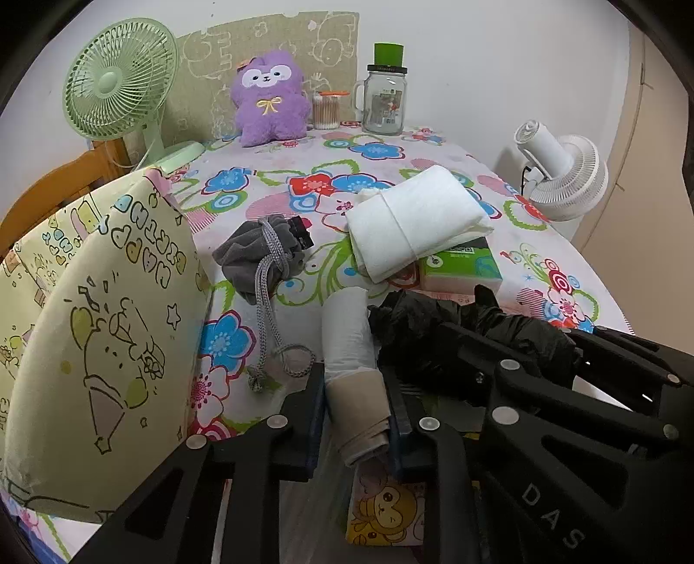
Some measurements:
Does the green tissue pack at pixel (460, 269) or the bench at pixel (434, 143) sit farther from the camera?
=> the bench
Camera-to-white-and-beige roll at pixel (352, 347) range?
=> about 12.0 cm
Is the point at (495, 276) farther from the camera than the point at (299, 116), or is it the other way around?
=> the point at (299, 116)
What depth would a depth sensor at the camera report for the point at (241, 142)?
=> about 38.7 cm
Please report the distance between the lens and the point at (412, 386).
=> about 13.1 cm
